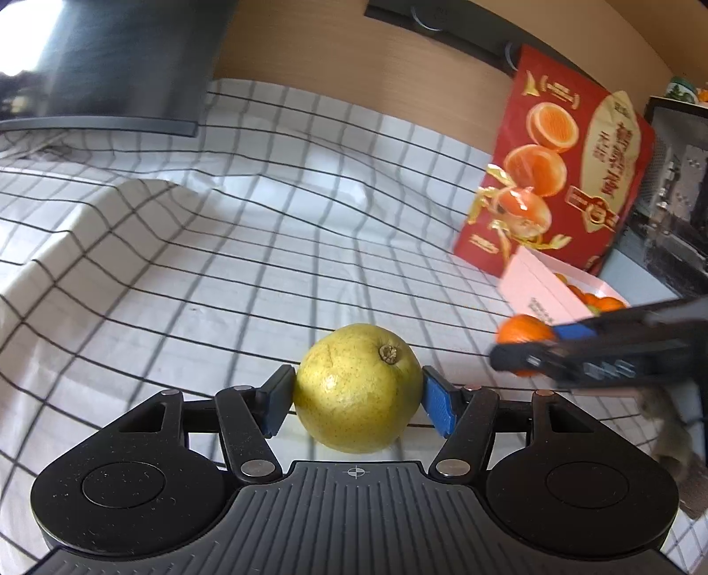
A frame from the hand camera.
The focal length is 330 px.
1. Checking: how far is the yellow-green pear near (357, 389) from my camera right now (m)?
0.116m.
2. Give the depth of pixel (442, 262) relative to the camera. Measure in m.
0.434m.
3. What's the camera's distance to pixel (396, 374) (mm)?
122mm.
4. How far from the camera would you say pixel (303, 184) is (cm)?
38.7cm.
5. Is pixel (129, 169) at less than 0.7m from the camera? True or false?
True.
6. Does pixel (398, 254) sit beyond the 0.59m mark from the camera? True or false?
False.
